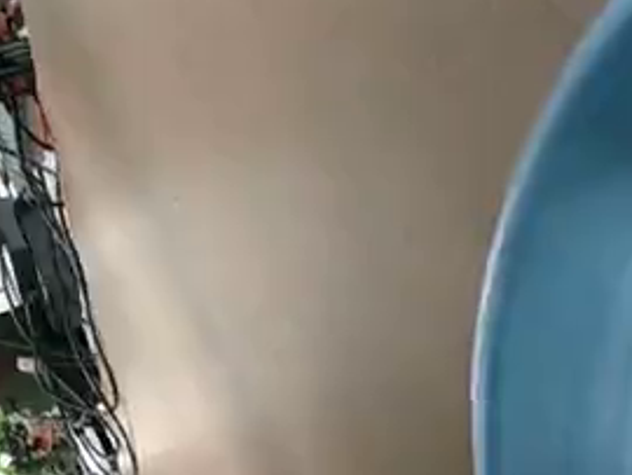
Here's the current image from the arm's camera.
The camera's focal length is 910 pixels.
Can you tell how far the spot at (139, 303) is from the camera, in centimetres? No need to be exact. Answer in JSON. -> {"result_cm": 56}
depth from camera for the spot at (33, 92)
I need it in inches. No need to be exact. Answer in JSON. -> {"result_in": 25}
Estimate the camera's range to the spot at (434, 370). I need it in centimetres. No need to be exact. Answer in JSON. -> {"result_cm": 20}
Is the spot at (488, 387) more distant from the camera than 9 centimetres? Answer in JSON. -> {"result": true}
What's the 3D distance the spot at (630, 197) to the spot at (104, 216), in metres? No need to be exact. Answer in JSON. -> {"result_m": 0.49}
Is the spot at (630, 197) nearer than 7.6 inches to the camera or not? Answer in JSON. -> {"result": true}
